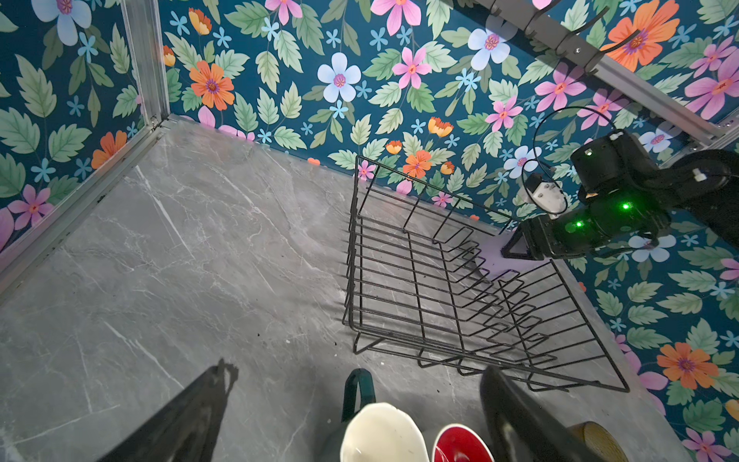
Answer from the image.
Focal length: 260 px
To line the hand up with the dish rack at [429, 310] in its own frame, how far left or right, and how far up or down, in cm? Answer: Move the gripper 14.3 cm to the right and 24.3 cm down.
